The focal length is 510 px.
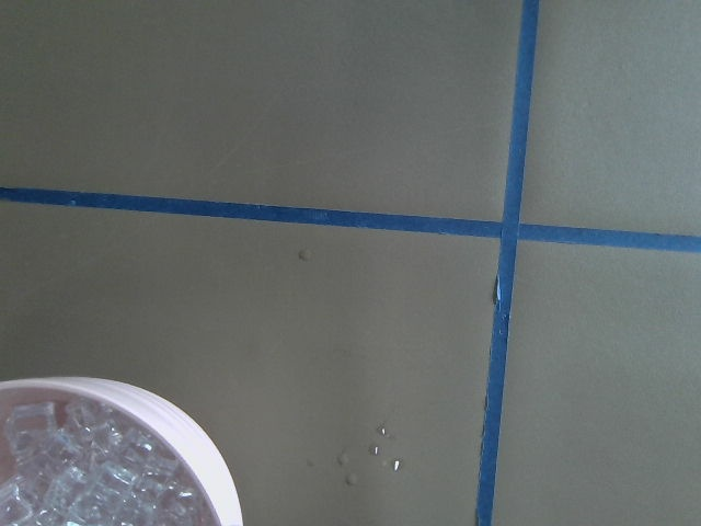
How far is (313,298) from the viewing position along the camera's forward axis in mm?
331

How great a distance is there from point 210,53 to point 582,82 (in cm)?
23.8

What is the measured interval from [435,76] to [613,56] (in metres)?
0.110

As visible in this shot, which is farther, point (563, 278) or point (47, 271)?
point (47, 271)

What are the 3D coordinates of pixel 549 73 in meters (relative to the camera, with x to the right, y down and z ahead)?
(0.123, -0.117, 0.316)

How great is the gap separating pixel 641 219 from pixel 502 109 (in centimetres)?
11.0

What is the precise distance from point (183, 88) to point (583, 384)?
12.64 inches

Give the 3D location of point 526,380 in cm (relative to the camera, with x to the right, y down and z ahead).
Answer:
(11.1, 7.6, 32.2)

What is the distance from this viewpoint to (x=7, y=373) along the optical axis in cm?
34.9

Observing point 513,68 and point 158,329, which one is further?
point 158,329

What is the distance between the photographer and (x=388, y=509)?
1.087 feet

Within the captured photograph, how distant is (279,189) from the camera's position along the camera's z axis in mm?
331

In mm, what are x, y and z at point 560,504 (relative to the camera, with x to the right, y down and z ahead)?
(133, 156, 323)

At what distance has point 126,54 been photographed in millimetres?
336

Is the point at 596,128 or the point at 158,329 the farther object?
the point at 158,329

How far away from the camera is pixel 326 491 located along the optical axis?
0.334m

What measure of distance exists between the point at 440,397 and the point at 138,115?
0.272 meters

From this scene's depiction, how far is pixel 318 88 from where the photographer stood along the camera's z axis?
1.073 feet

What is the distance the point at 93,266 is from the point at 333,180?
0.173m

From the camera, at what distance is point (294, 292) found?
332 mm

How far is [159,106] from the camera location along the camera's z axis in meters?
0.335
